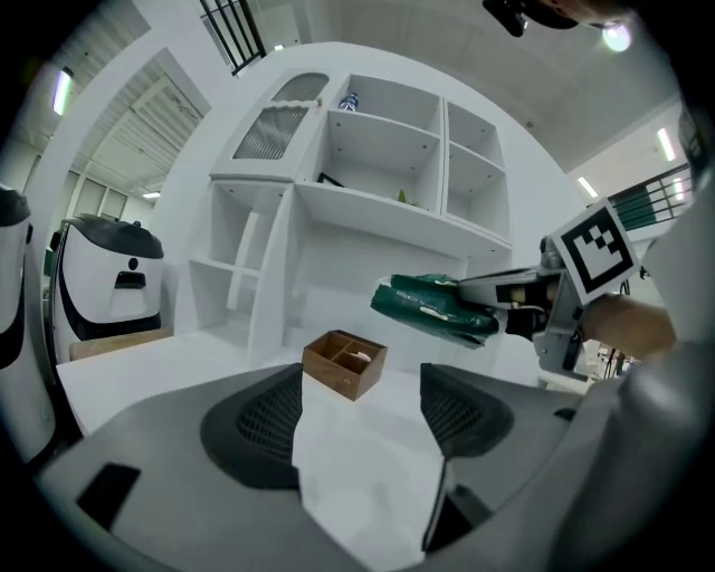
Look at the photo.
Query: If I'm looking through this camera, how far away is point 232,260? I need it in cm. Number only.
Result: 55.4
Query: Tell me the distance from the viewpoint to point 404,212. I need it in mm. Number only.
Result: 433
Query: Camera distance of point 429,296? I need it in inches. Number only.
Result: 7.9
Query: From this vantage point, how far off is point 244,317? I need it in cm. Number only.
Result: 58.7
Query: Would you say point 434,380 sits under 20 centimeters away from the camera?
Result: yes
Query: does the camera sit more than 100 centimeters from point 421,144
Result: no
